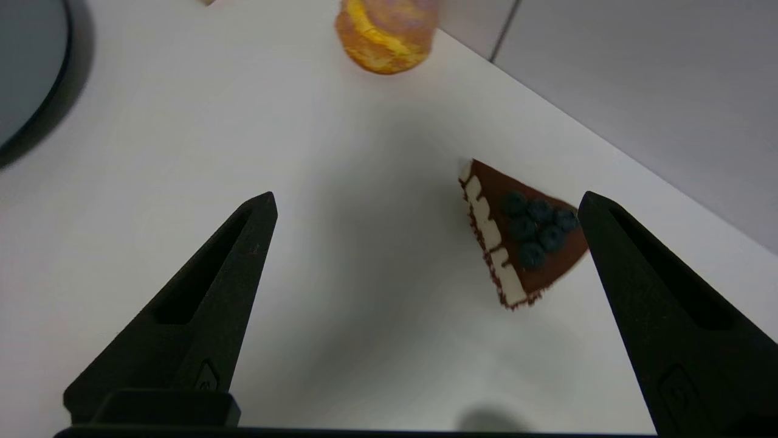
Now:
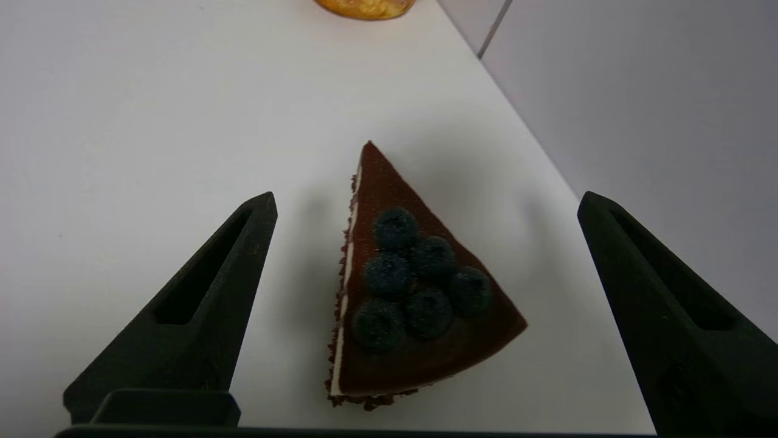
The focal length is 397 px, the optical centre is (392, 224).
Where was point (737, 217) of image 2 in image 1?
[690, 120]
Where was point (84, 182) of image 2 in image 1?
[291, 251]
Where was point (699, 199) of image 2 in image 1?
[664, 115]
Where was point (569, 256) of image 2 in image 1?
[592, 177]
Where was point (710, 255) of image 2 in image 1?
[682, 146]
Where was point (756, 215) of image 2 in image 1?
[700, 116]
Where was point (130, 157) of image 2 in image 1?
[306, 225]
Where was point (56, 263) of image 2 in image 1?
[304, 302]
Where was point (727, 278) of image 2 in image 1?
[697, 156]
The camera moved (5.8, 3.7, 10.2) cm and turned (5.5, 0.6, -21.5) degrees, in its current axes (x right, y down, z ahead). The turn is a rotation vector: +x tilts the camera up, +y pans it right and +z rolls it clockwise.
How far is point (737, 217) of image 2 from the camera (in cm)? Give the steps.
Same point in image 1: (690, 120)
Lens distortion: small
Without the rotation = (690, 120) rotated by (-5.5, -0.6, 21.5) degrees = (692, 273)
Parallax in y = 273 - 217 = 56 px
Pixels from centre = 273 - 224 = 49 px
Depth = (focal length * move down - pixels from centre * move ahead) / parallax = (397 * 3.7 - 49 * 10.2) / 56 = (1468.9 - 499.8) / 56 = 969.1 / 56 = 17.3 cm
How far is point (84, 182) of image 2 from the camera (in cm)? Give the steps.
Same point in image 1: (291, 251)
Lens distortion: small
Without the rotation = (291, 251) rotated by (-5.5, -0.6, 21.5) degrees = (276, 249)
Parallax in x = 276 - 84 = 192 px
Pixels from centre = 276 - 392 = -116 px
Depth = (focal length * move right - pixels from centre * move ahead) / parallax = (397 * 5.8 - (-116) * 10.2) / 192 = (2302.6 - (-1183.2)) / 192 = 3485.8 / 192 = 18.2 cm
